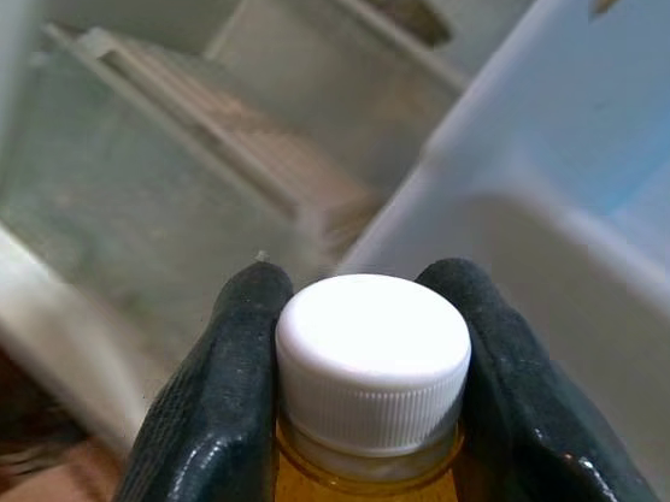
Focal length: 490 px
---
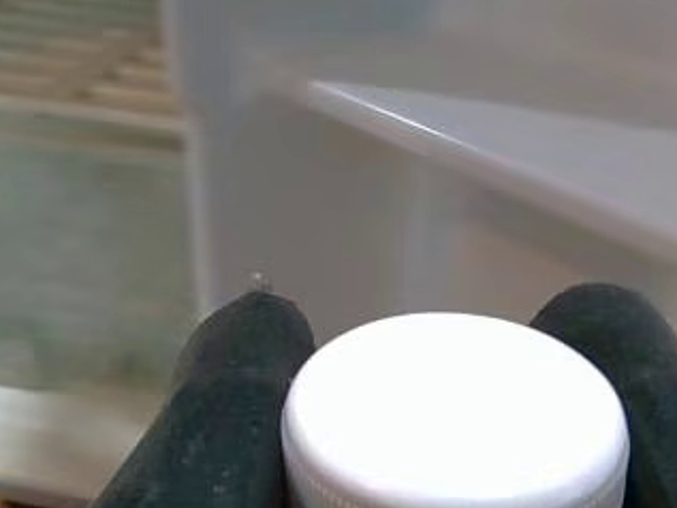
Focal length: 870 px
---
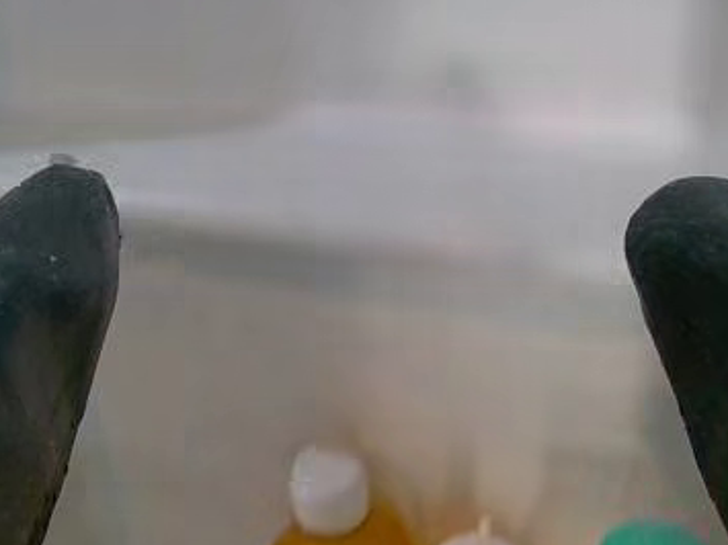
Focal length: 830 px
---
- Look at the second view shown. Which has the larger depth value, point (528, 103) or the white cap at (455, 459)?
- Point (528, 103)
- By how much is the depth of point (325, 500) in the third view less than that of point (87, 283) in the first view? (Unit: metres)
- 0.181 m
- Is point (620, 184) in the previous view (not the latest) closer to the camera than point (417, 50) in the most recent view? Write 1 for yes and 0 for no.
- 1
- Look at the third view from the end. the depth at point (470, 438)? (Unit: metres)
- Around 0.068 m
